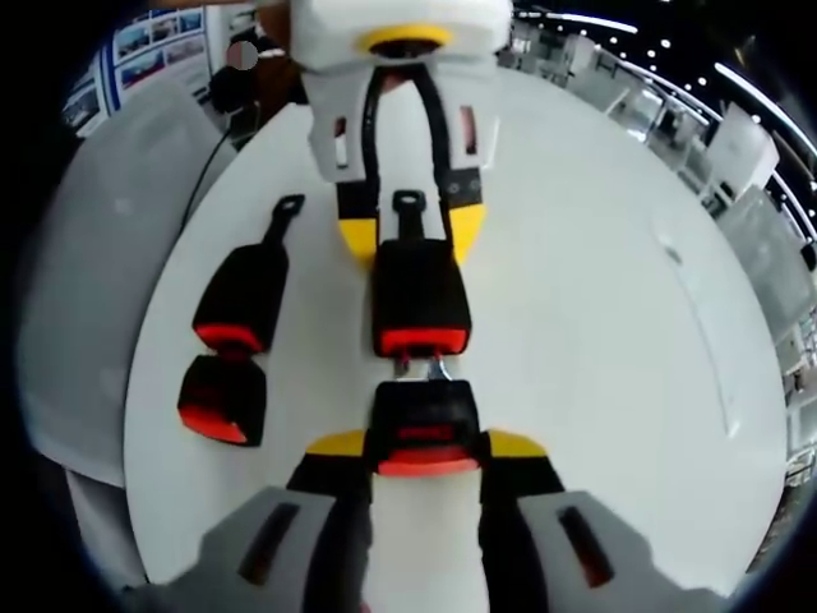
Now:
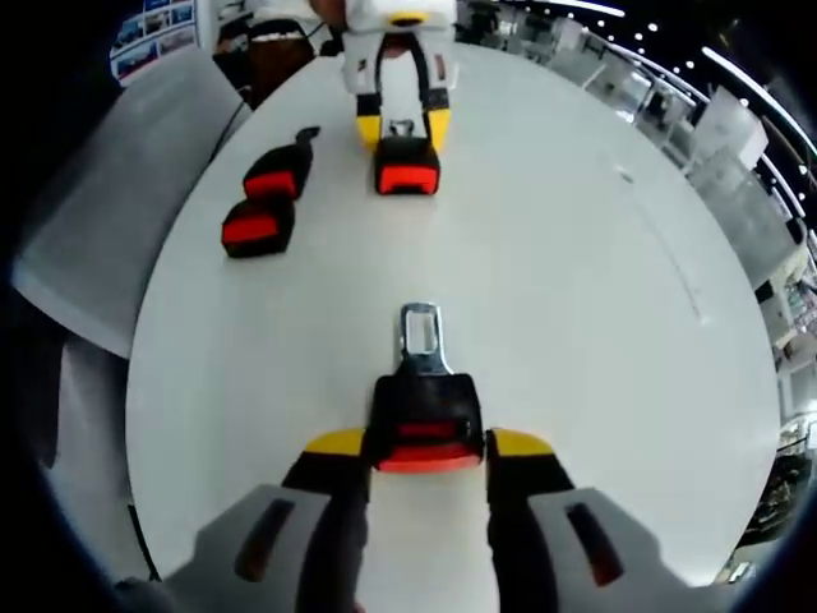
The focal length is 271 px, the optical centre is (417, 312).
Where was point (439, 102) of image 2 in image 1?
[467, 195]
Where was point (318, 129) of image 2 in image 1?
[302, 200]
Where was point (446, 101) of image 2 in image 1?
[477, 192]
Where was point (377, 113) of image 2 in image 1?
[371, 210]
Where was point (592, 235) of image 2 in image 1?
[638, 374]
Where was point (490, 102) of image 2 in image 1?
[521, 151]
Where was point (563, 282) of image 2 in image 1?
[595, 463]
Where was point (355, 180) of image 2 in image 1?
[344, 313]
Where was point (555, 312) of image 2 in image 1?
hidden
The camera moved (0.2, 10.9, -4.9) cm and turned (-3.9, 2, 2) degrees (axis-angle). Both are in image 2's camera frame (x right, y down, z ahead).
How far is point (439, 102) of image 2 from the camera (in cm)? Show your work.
In image 1: (467, 195)
Lens distortion: too large to triangulate
Depth by eye: about 18.3 cm
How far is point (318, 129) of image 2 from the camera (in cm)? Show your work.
In image 1: (302, 200)
Lens distortion: too large to triangulate
Depth by eye: about 25.5 cm
